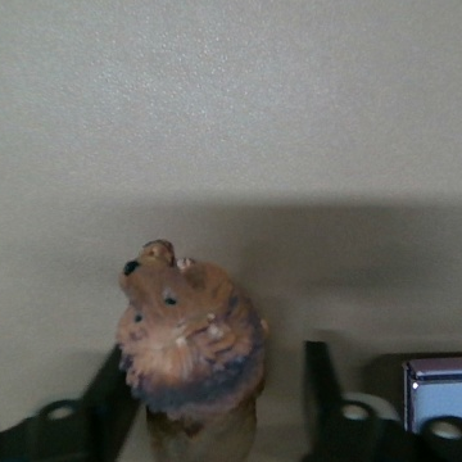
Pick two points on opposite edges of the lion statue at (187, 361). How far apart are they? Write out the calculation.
Physical size ~ 3.5 cm
Endpoints: (121, 359), (266, 365)
Size in the image = sqrt((266 - 121)**2 + (365 - 359)**2) = 145 px
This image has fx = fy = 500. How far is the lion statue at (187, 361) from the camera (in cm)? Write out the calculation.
Depth = focal length * physical size / size in the image = 500 * 3.5 / 145 = 12.1 cm
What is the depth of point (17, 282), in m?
0.176
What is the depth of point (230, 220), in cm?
17.0
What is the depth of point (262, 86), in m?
0.167
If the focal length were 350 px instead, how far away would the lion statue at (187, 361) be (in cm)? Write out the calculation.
Depth = focal length * physical size / size in the image = 350 * 3.5 / 145 = 8.4 cm
